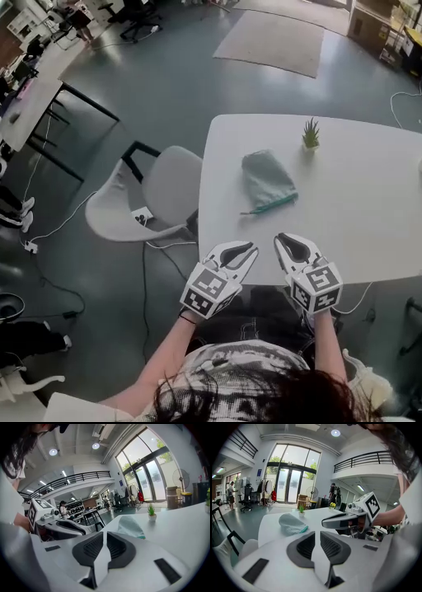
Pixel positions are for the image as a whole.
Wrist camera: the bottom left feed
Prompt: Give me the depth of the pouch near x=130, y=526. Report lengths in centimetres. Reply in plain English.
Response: From the viewpoint of this photo, the pouch near x=130, y=526 is 26.2 cm away.

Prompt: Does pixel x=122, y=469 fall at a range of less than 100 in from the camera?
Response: No.

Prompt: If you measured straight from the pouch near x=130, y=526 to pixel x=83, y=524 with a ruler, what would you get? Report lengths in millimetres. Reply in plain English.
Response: A straight line from the pouch near x=130, y=526 to pixel x=83, y=524 would be 3206 mm long.

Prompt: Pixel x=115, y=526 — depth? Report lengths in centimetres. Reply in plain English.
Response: The depth of pixel x=115, y=526 is 37.9 cm.

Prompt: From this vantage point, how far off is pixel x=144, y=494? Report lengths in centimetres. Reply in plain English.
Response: In this image, the depth of pixel x=144, y=494 is roughly 269.1 cm.

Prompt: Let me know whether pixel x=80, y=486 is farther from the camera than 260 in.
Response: No.

